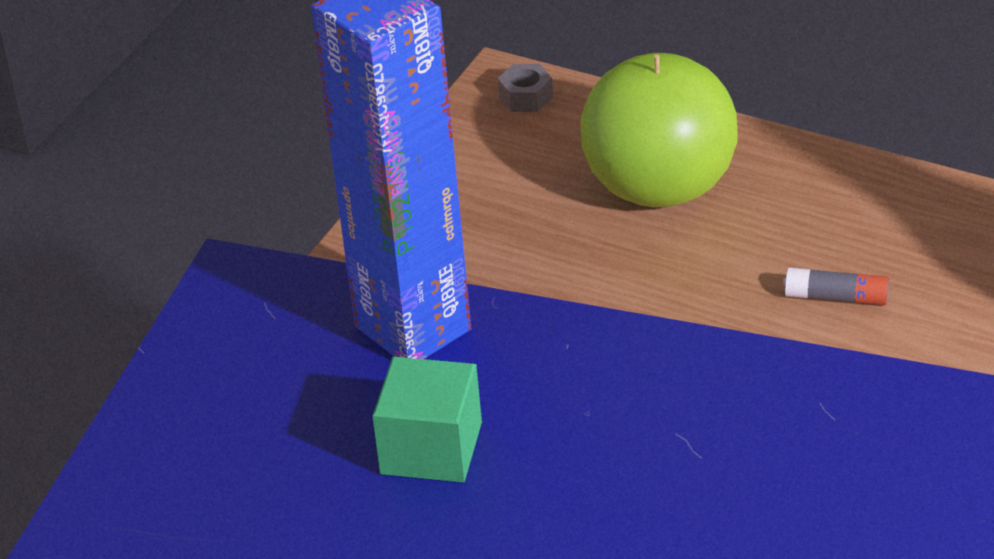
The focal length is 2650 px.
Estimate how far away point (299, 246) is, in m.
2.453
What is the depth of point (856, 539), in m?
1.188
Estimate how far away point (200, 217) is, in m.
2.494
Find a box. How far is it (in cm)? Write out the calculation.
Position in the image: (394, 170)
Edge pixels: (335, 183), (455, 171)
Apparent size = √((455 - 335)² + (183 - 171)²) = 121 px
Actual size ≈ 5.8 cm
Depth = focal length × actual size / apparent size = 2650 × 5.8 / 121 = 127.0 cm
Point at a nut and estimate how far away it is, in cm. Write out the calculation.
Position in the image: (525, 88)
Edge pixels: (498, 87), (552, 87)
Apparent size = 552 - 498 = 54 px
Actual size ≈ 2.9 cm
Depth = focal length × actual size / apparent size = 2650 × 2.9 / 54 = 142.3 cm
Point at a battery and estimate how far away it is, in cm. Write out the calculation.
Position in the image: (836, 286)
Edge pixels: (783, 281), (888, 290)
Apparent size = √((888 - 783)² + (290 - 281)²) = 105 px
Actual size ≈ 5.1 cm
Depth = focal length × actual size / apparent size = 2650 × 5.1 / 105 = 128.7 cm
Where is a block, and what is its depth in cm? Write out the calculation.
Position in the image: (427, 419)
Edge pixels: (421, 477), (432, 360)
Apparent size = √((432 - 421)² + (477 - 360)²) = 118 px
Actual size ≈ 5.4 cm
Depth = focal length × actual size / apparent size = 2650 × 5.4 / 118 = 121.3 cm
